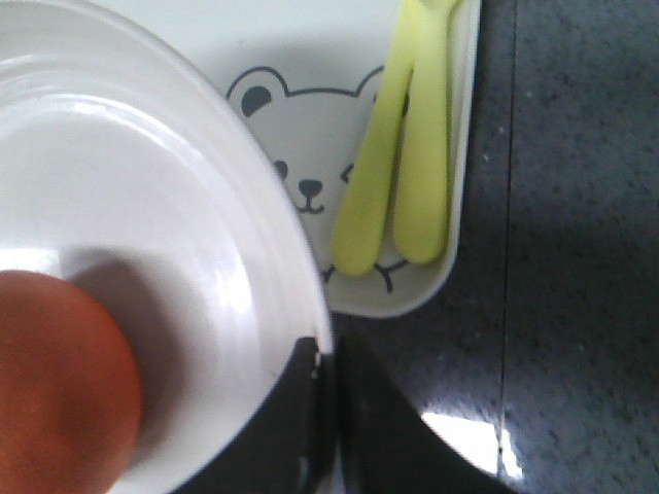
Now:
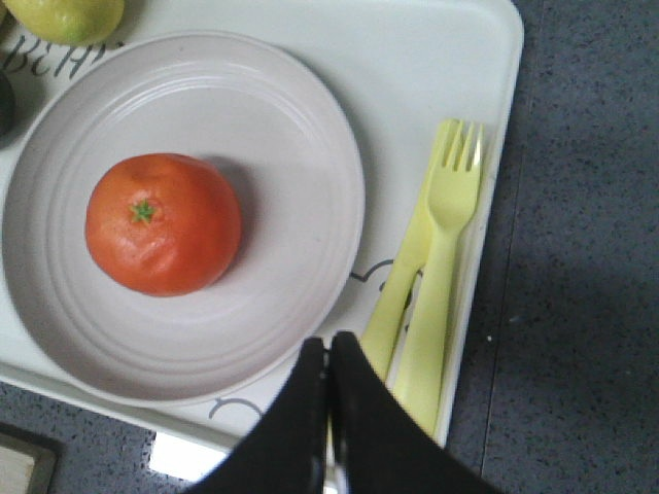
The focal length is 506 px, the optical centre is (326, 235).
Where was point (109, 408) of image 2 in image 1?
hidden
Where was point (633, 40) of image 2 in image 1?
out of view
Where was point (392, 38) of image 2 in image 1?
out of view
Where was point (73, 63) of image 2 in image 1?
out of view
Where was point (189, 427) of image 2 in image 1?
hidden
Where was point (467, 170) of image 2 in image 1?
out of view
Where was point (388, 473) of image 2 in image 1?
on the gripper
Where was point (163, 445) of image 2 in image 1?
hidden
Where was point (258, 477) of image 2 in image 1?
on the gripper
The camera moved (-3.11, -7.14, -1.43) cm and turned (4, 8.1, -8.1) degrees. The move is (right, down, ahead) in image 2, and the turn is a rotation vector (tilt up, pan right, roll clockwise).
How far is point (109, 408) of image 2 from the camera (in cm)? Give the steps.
Match in image 1: hidden, so can't triangulate
Estimated depth ≈ 25.9 cm
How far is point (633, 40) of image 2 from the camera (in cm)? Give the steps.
Match in image 1: out of view, so can't triangulate
Estimated depth ≈ 26.2 cm
